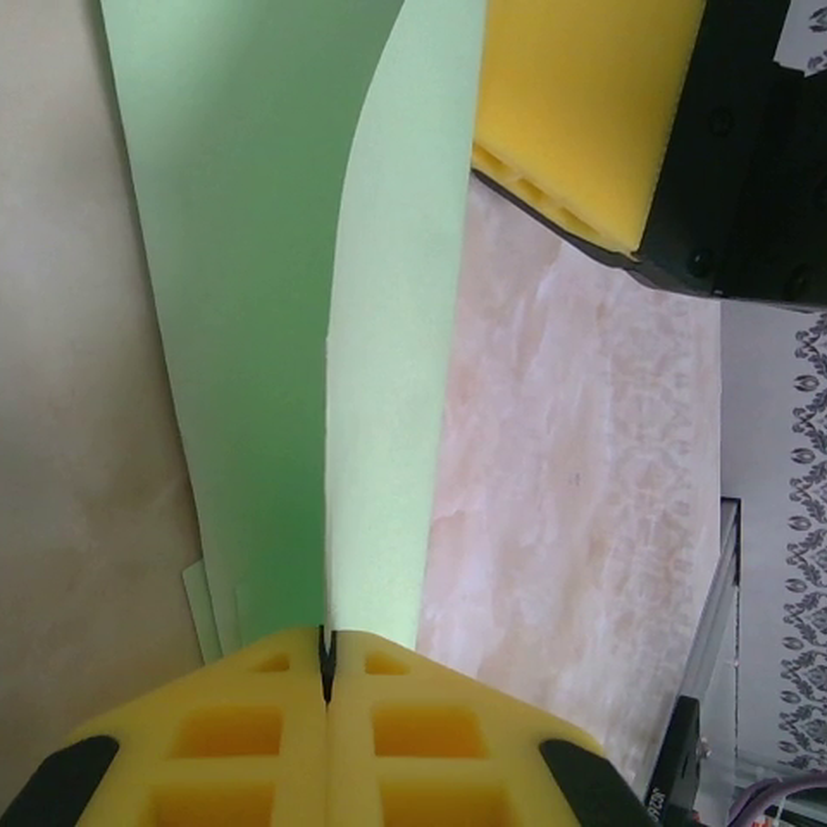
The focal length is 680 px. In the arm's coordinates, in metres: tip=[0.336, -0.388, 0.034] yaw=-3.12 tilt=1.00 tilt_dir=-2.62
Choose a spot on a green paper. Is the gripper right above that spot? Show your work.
Green paper: pixel (193, 576)
Spot straight below the gripper: (244, 640)
Offset right in the picture ≈ -0.011 m
Offset up in the picture ≈ 0.012 m
Picture right, in the arm's axes = (cos(yaw), sin(yaw)) = (cos(-3.12), sin(-3.12)) = (-1.000, -0.022)
Picture up, in the arm's axes = (-sin(yaw), cos(yaw)) = (0.022, -1.000)
Move = offset right × picture right + offset up × picture up = -0.011 × (-1.000, -0.022) + 0.012 × (0.022, -1.000) = (0.011, -0.012) m
Goal = tip + move = (0.336, -0.388) + (0.011, -0.012) = (0.347, -0.400) m
Distance to move = √(0.011² + (-0.012)²) = 0.016 m
Lined up (within 0.02 m)? 0.016 < 0.02, so yes
